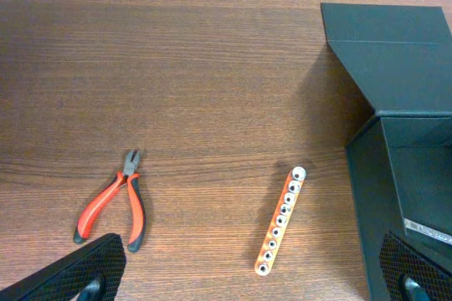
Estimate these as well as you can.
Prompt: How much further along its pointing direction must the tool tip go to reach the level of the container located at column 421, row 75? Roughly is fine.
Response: About 268 mm

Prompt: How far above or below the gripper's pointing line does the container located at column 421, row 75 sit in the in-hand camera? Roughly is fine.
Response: Up by 10 mm

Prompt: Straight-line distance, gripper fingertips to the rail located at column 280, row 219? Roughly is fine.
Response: About 200 mm

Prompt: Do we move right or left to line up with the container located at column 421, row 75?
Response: Right

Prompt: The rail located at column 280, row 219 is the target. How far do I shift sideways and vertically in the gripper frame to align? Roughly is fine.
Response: Right by 28 mm, then down by 121 mm

